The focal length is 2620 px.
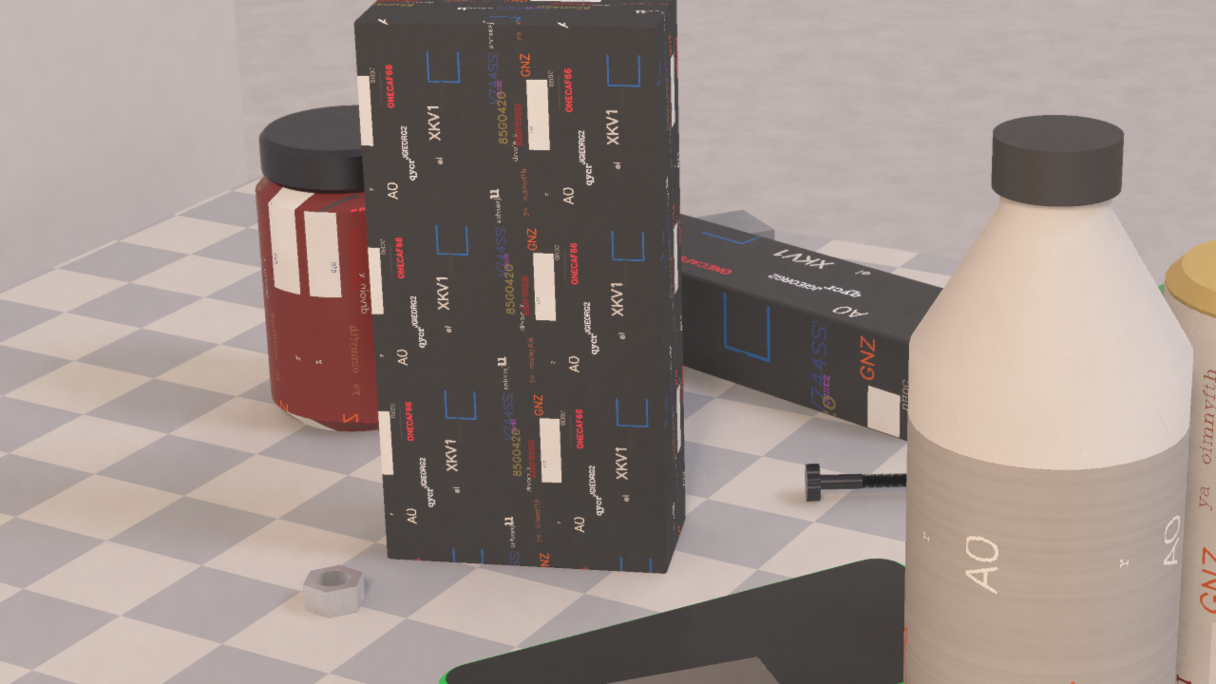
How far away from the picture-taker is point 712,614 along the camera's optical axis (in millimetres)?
746

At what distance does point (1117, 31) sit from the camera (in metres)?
3.924

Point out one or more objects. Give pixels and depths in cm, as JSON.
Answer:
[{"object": "box", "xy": [525, 278], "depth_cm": 76.2}, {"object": "bolt", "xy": [846, 482], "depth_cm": 83.2}]

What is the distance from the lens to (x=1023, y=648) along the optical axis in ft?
2.026

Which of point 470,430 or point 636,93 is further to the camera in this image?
point 470,430

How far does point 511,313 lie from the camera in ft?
2.514

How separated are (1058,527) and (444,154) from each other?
0.761 feet

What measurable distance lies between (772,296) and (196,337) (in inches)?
8.94

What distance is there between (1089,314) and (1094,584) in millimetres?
64

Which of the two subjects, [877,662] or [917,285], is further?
[917,285]

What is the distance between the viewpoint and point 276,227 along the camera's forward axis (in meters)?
0.875

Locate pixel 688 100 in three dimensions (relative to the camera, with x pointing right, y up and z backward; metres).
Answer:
(0.112, 0.336, -3.638)

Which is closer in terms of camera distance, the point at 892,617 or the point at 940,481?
the point at 940,481

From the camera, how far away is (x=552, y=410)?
30.53 inches

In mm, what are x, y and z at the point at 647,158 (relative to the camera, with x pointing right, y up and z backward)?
(11, 52, -742)

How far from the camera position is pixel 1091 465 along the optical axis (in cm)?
60.0

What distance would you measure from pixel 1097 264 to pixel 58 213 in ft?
2.090

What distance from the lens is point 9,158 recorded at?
1.099 meters
